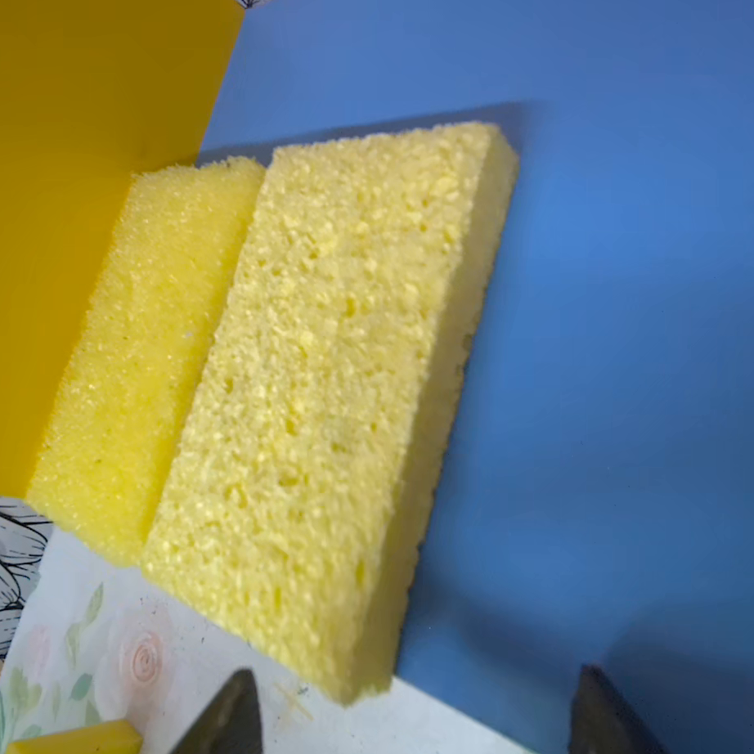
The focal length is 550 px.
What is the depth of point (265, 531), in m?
0.131
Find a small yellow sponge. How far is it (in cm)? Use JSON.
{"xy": [317, 428], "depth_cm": 13.0}
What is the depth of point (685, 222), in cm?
11.1
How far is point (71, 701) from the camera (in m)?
0.408
